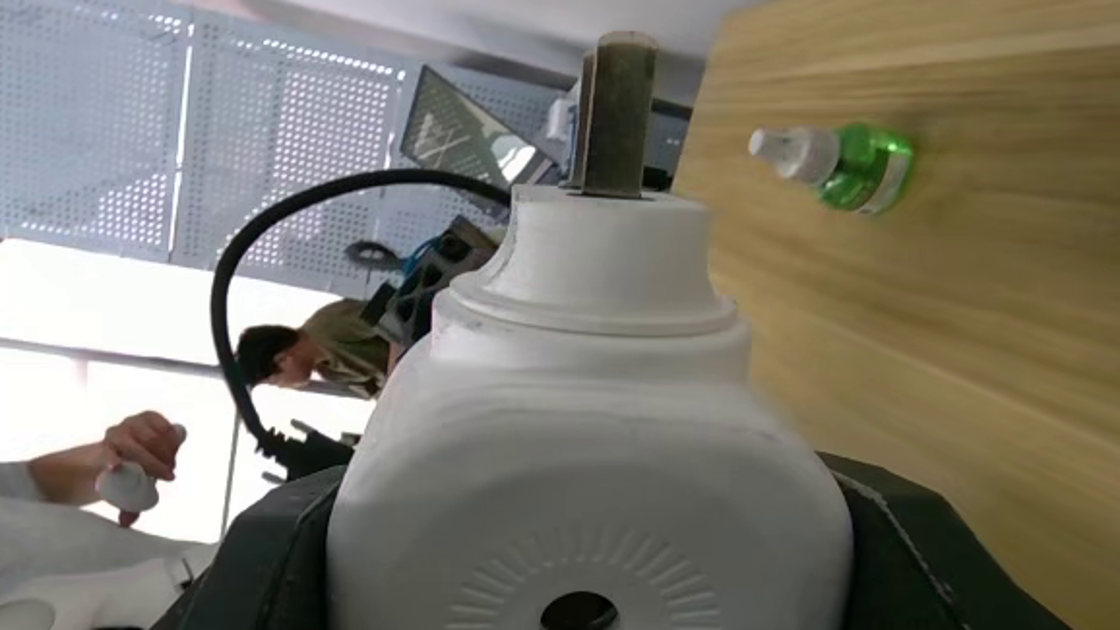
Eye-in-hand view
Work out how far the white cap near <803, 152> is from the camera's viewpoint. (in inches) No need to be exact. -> About 15 in
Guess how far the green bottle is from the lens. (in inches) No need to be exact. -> About 14 in
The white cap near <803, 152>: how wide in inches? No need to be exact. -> About 1 in
